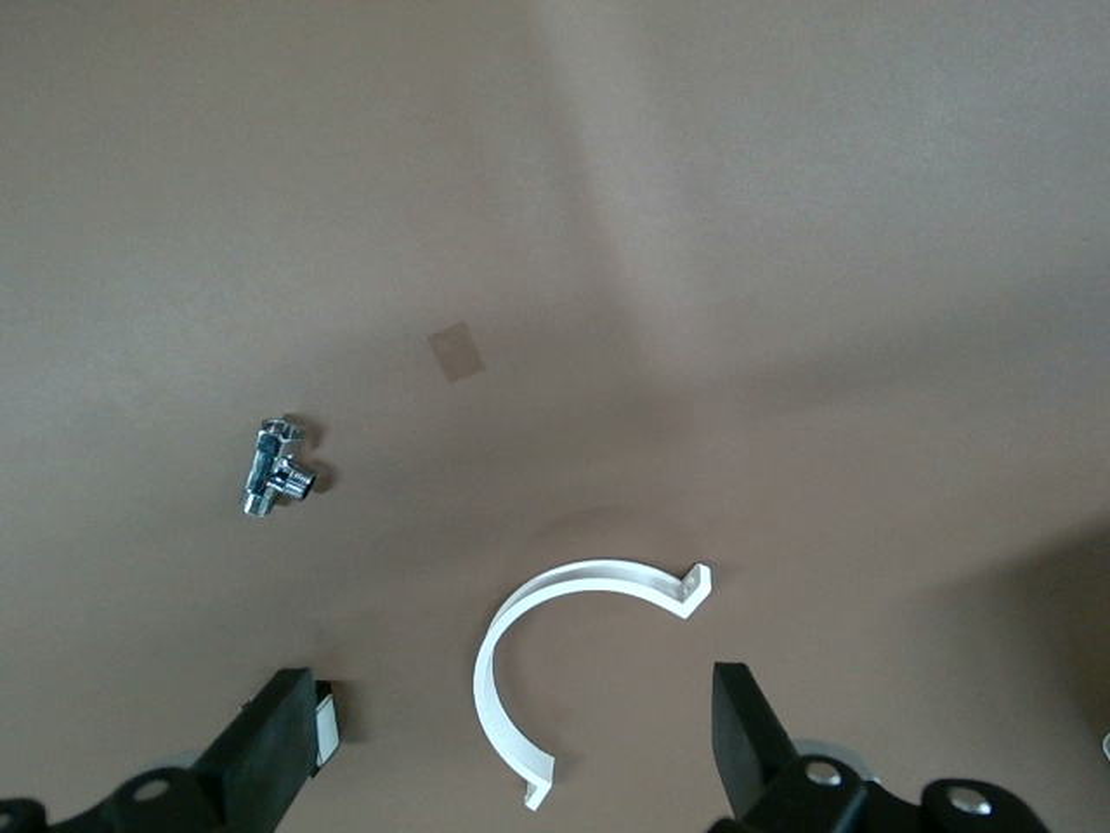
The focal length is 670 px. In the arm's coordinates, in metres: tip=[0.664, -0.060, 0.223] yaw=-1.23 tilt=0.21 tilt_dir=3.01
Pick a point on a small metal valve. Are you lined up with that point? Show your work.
Small metal valve: at (273, 471)
Going straight down, the gripper lands at: (581, 421)
Error right in the image ≈ -0.183 m
Error up in the image ≈ -0.029 m
Image right, in the arm's axes = (cos(yaw), sin(yaw)) = (cos(-1.23), sin(-1.23)) = (0.334, -0.942)
Image up, in the arm's axes = (-sin(yaw), cos(yaw)) = (0.942, 0.334)
Move = error right · image right + error up · image up = -0.183 · (0.334, -0.942) + (-0.029) · (0.942, 0.334) = (-0.088, 0.163) m
New position = tip + move = (0.664, -0.060) + (-0.088, 0.163) = (0.576, 0.103) m
Distance to move = √((-0.088)² + 0.163²) = 0.185 m
Lined up (within 0.02 m)? 0.185 ≥ 0.02, so no
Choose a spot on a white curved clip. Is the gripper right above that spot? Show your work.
White curved clip: at (573, 589)
Going straight down, the gripper lands at: (581, 421)
Error right in the image ≈ -0.004 m
Error up in the image ≈ -0.098 m
Image right, in the arm's axes = (cos(yaw), sin(yaw)) = (cos(-1.23), sin(-1.23)) = (0.334, -0.942)
Image up, in the arm's axes = (-sin(yaw), cos(yaw)) = (0.942, 0.334)
Move = error right · image right + error up · image up = -0.004 · (0.334, -0.942) + (-0.098) · (0.942, 0.334) = (-0.094, -0.029) m
New position = tip + move = (0.664, -0.060) + (-0.094, -0.029) = (0.570, -0.089) m
Distance to move = √((-0.094)² + (-0.029)²) = 0.098 m
Lined up (within 0.02 m)? 0.098 ≥ 0.02, so no
